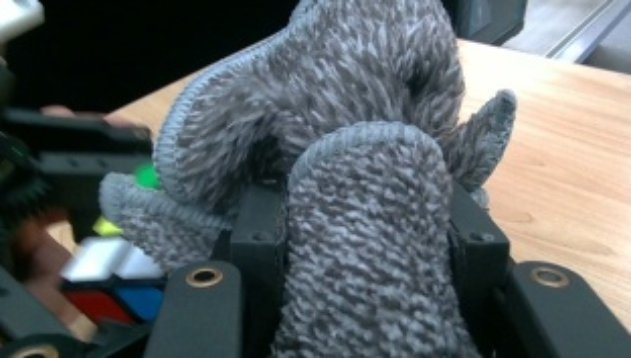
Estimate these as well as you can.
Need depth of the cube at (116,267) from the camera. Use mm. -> It's about 99 millimeters away.
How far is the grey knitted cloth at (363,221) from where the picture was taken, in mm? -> Around 76 millimeters.
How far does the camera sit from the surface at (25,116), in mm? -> Looks like 161 millimeters.
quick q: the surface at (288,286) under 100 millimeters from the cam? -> yep
